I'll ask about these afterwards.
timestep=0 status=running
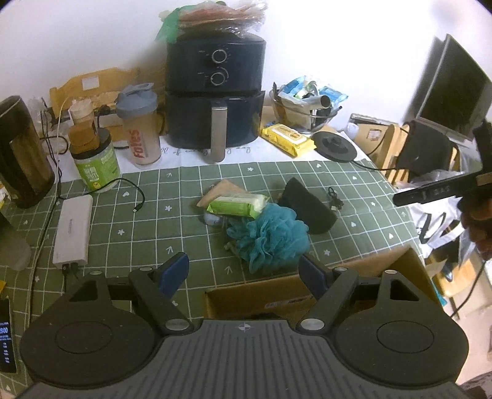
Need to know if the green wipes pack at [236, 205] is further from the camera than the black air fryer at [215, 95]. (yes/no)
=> No
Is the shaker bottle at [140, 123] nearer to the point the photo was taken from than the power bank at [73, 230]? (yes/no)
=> No
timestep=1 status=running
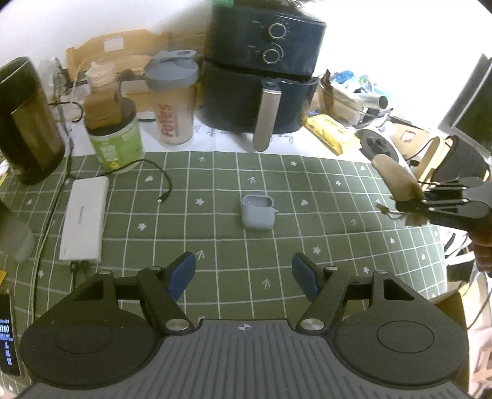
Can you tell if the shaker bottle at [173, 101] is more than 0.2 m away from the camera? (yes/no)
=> Yes
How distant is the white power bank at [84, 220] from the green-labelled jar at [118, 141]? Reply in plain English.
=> 0.145 m
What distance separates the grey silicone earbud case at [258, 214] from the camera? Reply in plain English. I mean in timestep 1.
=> Around 0.369 m.
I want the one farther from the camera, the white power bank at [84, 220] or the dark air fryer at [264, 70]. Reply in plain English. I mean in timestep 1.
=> the dark air fryer
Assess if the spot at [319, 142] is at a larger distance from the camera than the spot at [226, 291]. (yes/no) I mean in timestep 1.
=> Yes
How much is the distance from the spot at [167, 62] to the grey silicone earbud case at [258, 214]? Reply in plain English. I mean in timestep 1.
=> It's about 0.291 m.
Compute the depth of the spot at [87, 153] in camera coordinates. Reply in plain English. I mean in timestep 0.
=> That's 0.371 m.
